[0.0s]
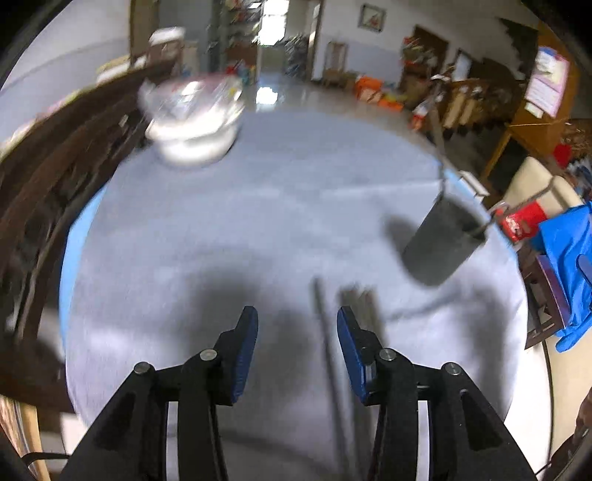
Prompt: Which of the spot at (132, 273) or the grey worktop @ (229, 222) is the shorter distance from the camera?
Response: the spot at (132, 273)

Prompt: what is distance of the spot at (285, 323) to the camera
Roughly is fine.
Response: around 9 inches

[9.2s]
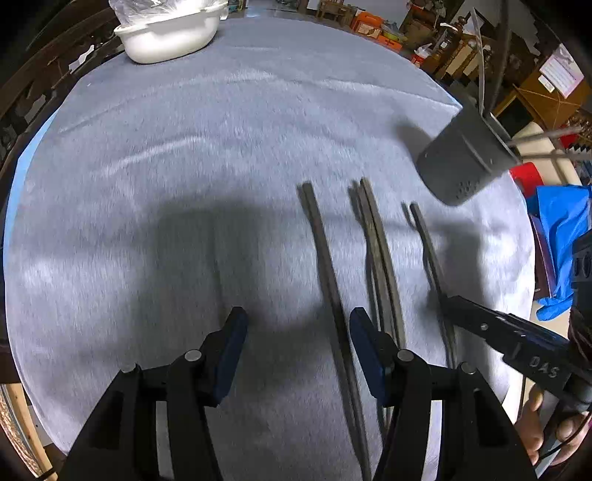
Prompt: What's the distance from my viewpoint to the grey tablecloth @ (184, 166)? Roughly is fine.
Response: around 6 inches

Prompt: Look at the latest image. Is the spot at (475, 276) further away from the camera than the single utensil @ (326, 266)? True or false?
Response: true

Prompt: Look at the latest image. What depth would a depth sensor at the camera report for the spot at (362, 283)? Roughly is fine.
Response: around 6 inches

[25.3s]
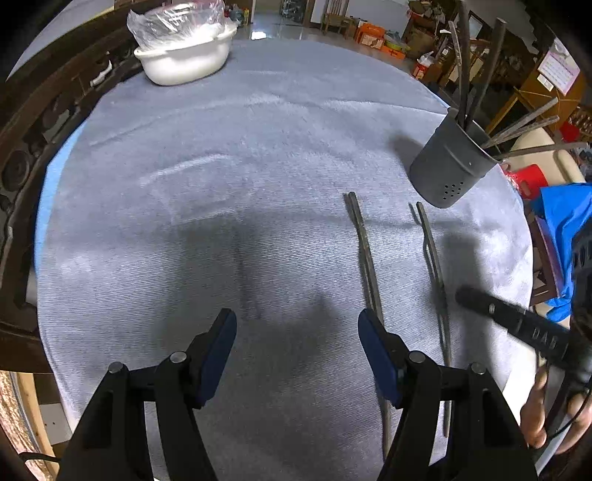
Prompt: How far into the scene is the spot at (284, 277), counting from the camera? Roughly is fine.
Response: around 7 inches

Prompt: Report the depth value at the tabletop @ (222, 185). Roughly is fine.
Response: around 8 inches

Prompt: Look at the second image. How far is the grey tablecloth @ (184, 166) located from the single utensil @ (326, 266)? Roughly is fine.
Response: around 5 inches

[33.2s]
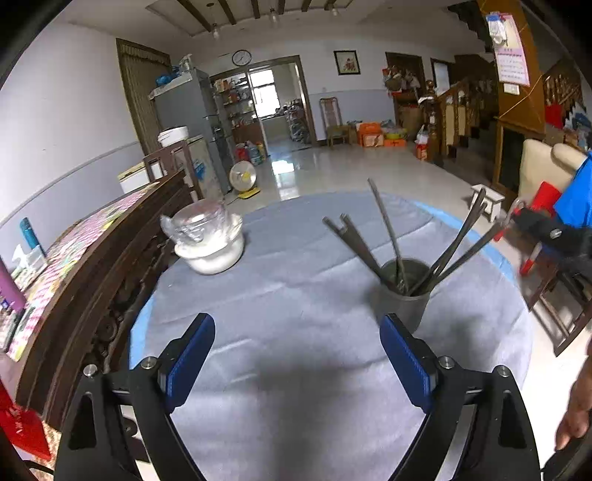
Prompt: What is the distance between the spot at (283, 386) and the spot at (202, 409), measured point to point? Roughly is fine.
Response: around 5 inches

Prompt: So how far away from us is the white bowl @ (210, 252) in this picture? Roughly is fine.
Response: around 18 inches

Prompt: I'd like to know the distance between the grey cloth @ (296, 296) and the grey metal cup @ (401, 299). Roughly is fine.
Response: around 8 inches

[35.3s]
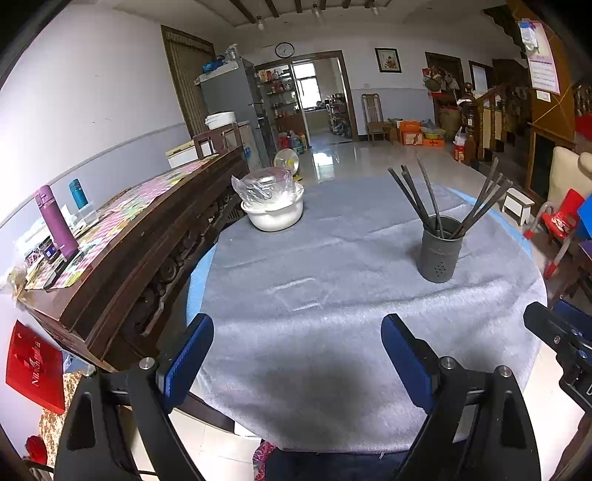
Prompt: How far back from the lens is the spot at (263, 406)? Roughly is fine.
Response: around 10 inches

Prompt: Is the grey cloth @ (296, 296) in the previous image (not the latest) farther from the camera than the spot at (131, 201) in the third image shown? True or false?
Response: true

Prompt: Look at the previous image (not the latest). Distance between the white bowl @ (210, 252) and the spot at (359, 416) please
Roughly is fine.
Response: around 16 inches

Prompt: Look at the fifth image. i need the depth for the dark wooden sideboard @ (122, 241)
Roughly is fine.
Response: around 13 inches

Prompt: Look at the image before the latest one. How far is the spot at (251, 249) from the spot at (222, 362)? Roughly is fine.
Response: around 12 inches

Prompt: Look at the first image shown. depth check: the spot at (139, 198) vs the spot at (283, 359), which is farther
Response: the spot at (139, 198)

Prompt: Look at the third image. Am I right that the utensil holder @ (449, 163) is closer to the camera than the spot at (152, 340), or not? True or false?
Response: false

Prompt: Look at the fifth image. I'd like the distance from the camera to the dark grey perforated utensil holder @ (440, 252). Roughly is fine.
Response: around 12 inches

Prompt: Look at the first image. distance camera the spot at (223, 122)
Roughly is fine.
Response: around 13 inches

